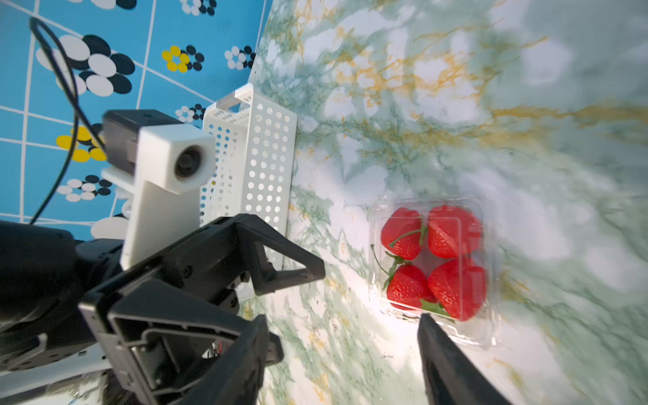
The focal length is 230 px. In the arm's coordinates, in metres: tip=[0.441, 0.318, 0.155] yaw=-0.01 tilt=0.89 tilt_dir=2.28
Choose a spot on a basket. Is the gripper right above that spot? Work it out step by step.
Basket: pixel (252, 167)
Where the gripper would land: (428, 285)
Offset right in the image ≈ -0.223 m
Offset up in the image ≈ 0.126 m
Image right, in the arm's axes = (cos(yaw), sin(yaw)) = (cos(-0.01), sin(-0.01)) = (1.000, -0.010)
Image up, in the arm's axes = (-sin(yaw), cos(yaw)) = (0.010, 1.000)
Move = offset right * image right + offset up * image up = -0.223 * (1.000, -0.010) + 0.126 * (0.010, 1.000) = (-0.222, 0.128) m
Target = tip + move = (0.441, 0.318) + (-0.222, 0.128) = (0.219, 0.446) m
Distance to move = sqrt((-0.222)^2 + 0.128^2) = 0.256 m
Lined up (within 0.02 m)? 0.256 >= 0.02, so no
